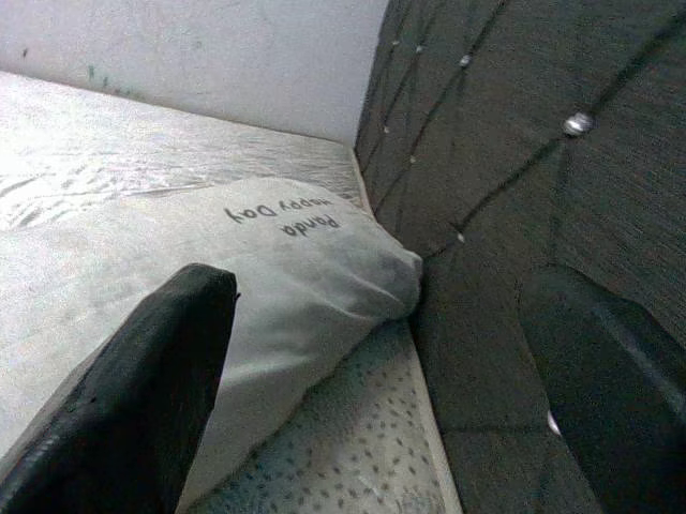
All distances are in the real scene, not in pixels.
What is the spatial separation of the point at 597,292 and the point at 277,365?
0.306 meters

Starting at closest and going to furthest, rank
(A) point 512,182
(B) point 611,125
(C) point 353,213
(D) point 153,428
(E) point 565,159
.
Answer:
(D) point 153,428 < (B) point 611,125 < (E) point 565,159 < (A) point 512,182 < (C) point 353,213

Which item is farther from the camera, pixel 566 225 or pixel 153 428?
pixel 566 225

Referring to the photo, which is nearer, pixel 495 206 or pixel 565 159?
pixel 565 159

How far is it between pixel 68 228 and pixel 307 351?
0.232m

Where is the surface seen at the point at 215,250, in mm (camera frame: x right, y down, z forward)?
(-114, -1, 387)

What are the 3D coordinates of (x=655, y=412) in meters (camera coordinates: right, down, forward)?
(0.044, 0.023, 0.062)

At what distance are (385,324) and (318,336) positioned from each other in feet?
0.708

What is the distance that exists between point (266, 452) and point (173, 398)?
37.3 cm

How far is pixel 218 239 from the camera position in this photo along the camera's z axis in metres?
0.401

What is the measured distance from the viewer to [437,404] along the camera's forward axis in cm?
48.5

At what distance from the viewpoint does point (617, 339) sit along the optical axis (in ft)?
0.231

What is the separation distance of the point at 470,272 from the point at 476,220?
2.27 inches

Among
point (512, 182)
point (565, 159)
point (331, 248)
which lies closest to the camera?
point (565, 159)

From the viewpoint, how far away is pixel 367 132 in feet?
3.937

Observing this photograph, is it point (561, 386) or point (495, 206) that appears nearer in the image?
point (561, 386)

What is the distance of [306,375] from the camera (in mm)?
391

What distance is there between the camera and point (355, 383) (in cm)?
50.1

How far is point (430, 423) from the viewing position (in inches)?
18.61

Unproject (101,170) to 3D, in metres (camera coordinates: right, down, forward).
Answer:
(-0.476, -0.157, 0.852)

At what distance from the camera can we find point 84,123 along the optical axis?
3.451ft

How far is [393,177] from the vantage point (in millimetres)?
843

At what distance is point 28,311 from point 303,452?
0.259 meters
